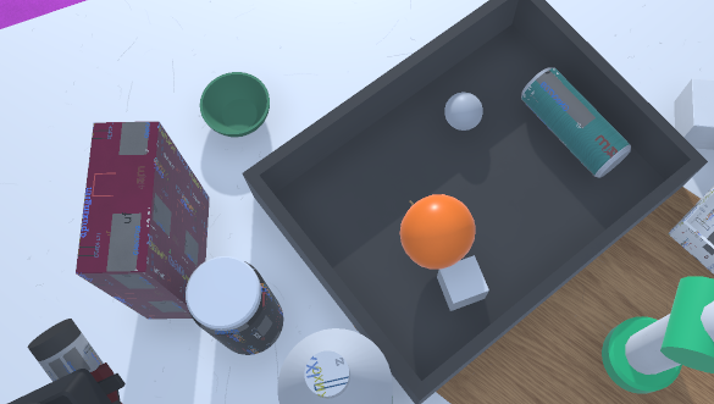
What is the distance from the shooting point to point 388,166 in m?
0.89

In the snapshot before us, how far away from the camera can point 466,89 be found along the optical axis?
92.3cm

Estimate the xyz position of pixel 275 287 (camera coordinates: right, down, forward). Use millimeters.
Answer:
(-90, 95, 854)

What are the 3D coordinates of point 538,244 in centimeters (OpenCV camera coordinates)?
(20.5, 4.8, 85.4)

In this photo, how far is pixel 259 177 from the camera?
81.8 cm

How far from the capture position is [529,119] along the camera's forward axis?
2.974 ft

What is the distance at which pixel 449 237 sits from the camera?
2.498 ft

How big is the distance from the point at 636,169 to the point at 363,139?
1.059ft

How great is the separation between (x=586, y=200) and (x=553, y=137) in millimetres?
86

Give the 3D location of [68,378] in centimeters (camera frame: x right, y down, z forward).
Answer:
(-24.0, 14.8, 65.2)

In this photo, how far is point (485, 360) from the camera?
81.7cm

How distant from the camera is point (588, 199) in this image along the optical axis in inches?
34.24

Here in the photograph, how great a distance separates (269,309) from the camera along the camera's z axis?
74.2 centimetres

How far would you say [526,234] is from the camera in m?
0.86
